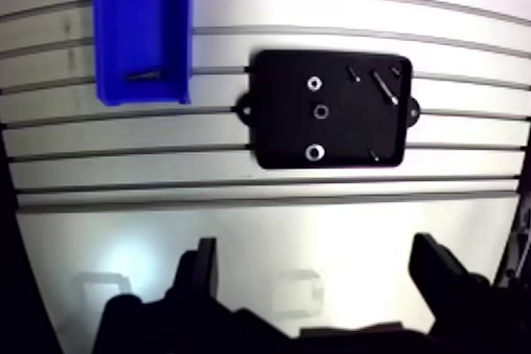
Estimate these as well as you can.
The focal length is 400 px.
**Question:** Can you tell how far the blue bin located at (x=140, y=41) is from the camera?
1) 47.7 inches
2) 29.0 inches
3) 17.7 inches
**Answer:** 3) 17.7 inches

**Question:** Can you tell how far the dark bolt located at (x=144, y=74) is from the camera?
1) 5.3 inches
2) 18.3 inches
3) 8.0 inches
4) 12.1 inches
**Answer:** 2) 18.3 inches

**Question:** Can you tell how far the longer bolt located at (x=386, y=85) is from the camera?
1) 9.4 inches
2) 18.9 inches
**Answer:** 2) 18.9 inches

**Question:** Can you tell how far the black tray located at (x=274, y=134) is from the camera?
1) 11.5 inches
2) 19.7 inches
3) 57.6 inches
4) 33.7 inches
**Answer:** 2) 19.7 inches

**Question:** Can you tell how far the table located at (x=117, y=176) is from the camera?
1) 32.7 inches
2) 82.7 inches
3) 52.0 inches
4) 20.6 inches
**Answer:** 4) 20.6 inches

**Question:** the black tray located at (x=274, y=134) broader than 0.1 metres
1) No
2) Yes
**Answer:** 2) Yes

